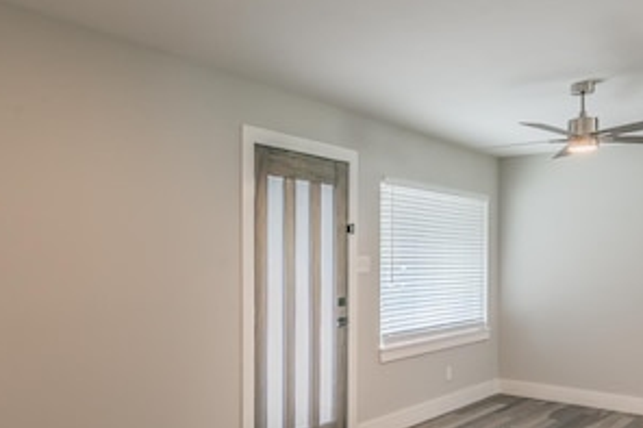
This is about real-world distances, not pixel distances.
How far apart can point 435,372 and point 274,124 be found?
279 centimetres

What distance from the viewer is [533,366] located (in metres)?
5.92

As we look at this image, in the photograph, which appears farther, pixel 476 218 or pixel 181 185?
pixel 476 218

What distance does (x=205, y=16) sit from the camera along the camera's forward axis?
2.78 m

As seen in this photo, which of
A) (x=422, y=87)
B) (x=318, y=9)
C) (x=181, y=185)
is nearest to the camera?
(x=318, y=9)

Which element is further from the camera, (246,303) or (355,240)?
(355,240)

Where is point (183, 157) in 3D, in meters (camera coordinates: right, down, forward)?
(-0.78, -0.30, 3.30)

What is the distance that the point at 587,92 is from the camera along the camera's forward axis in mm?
3885

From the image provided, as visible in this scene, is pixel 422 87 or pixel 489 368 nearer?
pixel 422 87

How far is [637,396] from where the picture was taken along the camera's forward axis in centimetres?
526

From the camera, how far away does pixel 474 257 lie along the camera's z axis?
19.5ft

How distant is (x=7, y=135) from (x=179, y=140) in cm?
90

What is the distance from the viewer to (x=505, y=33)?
300 centimetres

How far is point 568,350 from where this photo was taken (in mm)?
5702

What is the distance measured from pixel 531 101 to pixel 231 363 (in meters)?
2.74

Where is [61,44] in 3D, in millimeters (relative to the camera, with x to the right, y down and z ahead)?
(-1239, -794, 2842)

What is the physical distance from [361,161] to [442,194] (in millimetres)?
1261

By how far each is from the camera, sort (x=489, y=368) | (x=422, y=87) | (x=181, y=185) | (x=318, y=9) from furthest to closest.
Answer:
(x=489, y=368), (x=422, y=87), (x=181, y=185), (x=318, y=9)

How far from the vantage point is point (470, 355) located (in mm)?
5690

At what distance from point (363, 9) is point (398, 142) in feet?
7.58

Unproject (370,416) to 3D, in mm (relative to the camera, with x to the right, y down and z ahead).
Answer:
(388, 1612, 4435)

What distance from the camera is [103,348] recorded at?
2851mm

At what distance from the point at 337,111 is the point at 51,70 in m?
2.09
